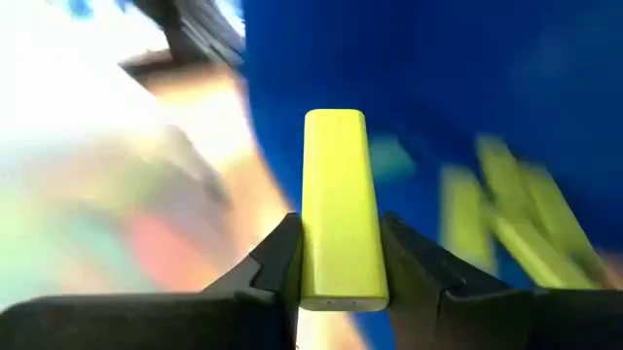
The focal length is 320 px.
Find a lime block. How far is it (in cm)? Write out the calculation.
Pixel: (335, 203)
Edge pixels: (302, 209), (376, 209)
Span in pixels = 376 − 302 = 74 px
Physical span ≈ 2.3 cm
Depth = focal length × physical span ÷ span in pixels = 320 × 2.3 ÷ 74 = 9.9 cm
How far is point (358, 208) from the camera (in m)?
0.098
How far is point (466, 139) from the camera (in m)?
0.287
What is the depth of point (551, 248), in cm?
19.7
